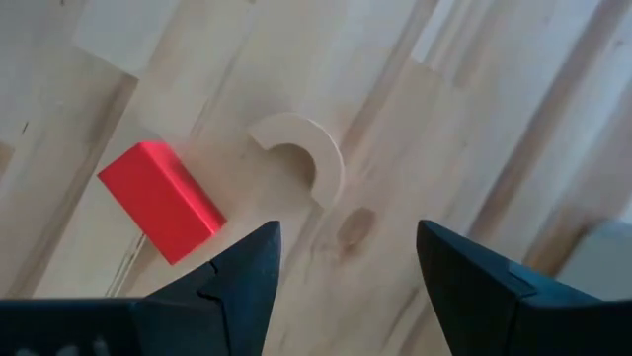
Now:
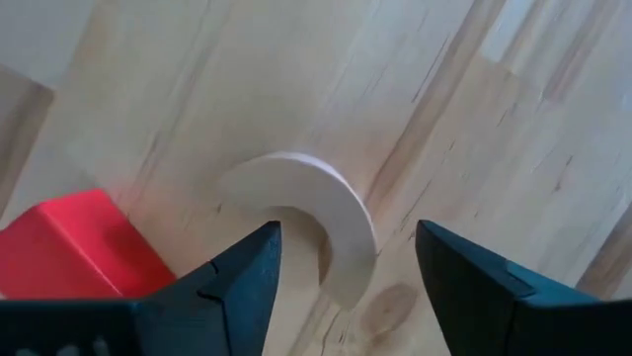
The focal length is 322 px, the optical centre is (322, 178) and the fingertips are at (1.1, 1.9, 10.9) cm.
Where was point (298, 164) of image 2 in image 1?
[298, 119]
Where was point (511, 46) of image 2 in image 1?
[431, 50]
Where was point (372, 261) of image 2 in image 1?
[344, 191]
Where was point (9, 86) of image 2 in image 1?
[109, 76]
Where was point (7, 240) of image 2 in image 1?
[119, 169]
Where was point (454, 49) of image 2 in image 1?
[395, 52]
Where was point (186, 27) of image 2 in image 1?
[227, 34]
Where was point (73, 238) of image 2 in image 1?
[163, 168]
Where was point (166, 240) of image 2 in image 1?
[206, 176]
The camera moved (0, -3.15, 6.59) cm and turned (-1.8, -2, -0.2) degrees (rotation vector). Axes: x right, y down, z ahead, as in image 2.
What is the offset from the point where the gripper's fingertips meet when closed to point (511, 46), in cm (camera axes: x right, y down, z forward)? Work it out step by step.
In image 1: (431, 50)
Lens distortion: small
Corrected for the turn = (431, 50) rotated by (1.8, 2, 0.2) degrees = (446, 37)
Parallax in x = 446 - 511 = -65 px
Pixels from centre = 446 - 322 = 124 px
Depth = (focal length × move right - pixels from centre × move ahead) / parallax = (322 × 0 - 124 × 6.59) / (-65) = (0 - 817.16) / (-65) = -817.16 / (-65) = 12.6 cm
Right of the camera = (x - centre x) × depth / focal length = (511 - 322) × 12.6 / 322 = 7.4 cm
Down from the camera = (y - centre y) × depth / focal length = (46 - 178) × 12.6 / 322 = -5.2 cm
Offset = (right, down, depth) - fingertips = (7.4, -5.2, 12.6) - (1.1, 1.9, 10.9) = (6.3, -7.1, 1.7) cm
Would the fingertips close on that exact spot? no
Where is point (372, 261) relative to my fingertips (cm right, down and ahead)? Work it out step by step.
In image 1: (344, 191)
Lens distortion: small
Corrected for the turn = (344, 191) rotated by (1.8, 2, 0.2) degrees = (355, 181)
Parallax in y = 181 - 261 = -80 px
Pixels from centre = 181 - 178 = 3 px
Depth = (focal length × move down - pixels from centre × move ahead) / parallax = (322 × (-3.15) - 3 × 6.59) / (-80) = (-1014.3 - 19.77) / (-80) = -1034.07 / (-80) = 12.9 cm
Right of the camera = (x - centre x) × depth / focal length = (372 - 322) × 12.9 / 322 = 2.0 cm
Down from the camera = (y - centre y) × depth / focal length = (261 - 178) × 12.9 / 322 = 3.3 cm
Offset = (right, down, depth) - fingertips = (2.0, 3.3, 12.9) - (1.1, 1.9, 10.9) = (0.9, 1.4, 2.0) cm
Would the fingertips close on that exact spot? no
